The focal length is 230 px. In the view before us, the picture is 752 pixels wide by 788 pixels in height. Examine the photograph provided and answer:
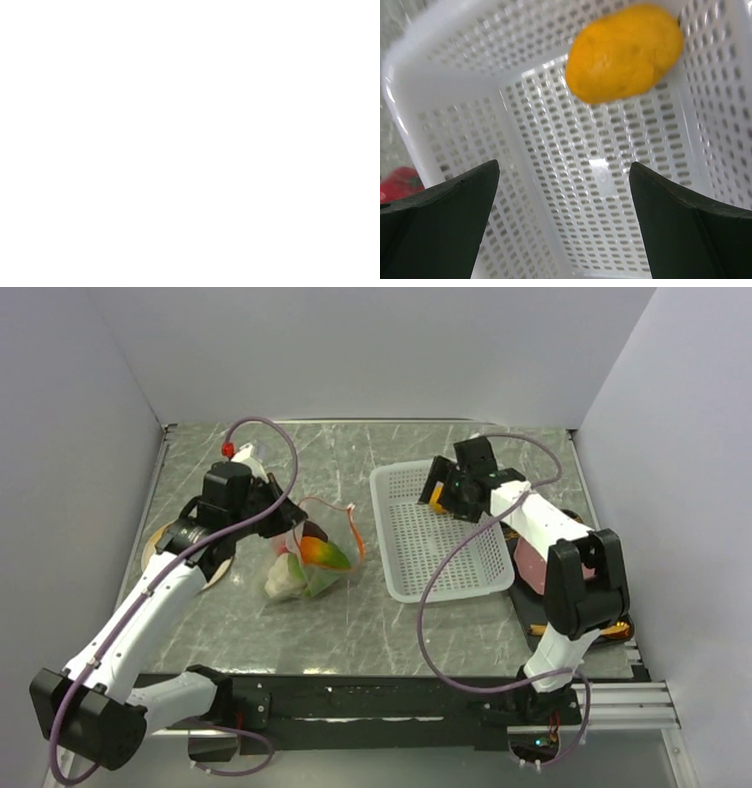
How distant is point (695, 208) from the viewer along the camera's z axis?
74mm

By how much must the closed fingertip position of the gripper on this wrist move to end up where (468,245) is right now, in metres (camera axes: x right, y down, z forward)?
(-0.043, 0.033, -0.042)

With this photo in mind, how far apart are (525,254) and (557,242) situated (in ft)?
0.16

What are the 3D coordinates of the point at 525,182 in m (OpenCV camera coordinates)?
(-0.057, 0.056, 0.285)

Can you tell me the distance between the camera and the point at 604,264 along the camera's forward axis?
287 mm

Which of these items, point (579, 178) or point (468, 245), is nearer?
point (468, 245)

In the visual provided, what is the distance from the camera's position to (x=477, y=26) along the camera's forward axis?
15.8cm

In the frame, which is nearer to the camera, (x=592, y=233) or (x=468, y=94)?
(x=468, y=94)

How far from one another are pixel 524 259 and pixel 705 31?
0.938 ft

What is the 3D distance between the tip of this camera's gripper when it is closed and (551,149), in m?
0.12

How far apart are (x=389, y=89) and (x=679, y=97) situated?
247mm

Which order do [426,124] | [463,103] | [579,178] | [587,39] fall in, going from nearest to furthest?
[587,39], [426,124], [463,103], [579,178]

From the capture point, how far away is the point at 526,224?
0.28m

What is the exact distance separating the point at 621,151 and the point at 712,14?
0.14 meters

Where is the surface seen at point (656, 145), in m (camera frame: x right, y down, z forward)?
(0.082, 0.007, 0.217)

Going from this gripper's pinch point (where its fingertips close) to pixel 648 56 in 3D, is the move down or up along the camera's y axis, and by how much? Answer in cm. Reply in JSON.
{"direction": "up", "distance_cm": 7.2}

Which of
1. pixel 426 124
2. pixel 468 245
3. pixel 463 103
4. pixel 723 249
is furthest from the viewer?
pixel 463 103

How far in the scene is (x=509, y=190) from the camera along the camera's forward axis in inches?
10.57

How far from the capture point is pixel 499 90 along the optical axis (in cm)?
26.5

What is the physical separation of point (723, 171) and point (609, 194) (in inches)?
4.69

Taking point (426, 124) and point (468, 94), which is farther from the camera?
point (468, 94)

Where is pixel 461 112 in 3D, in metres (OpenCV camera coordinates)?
(-0.108, -0.026, 0.225)

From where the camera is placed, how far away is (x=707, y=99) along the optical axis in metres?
0.15

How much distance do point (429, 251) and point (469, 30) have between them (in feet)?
0.47

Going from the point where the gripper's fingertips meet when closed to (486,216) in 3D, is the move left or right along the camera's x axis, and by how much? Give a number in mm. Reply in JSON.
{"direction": "left", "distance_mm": 43}

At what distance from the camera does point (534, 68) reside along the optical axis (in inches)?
9.60

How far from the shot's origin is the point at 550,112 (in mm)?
253
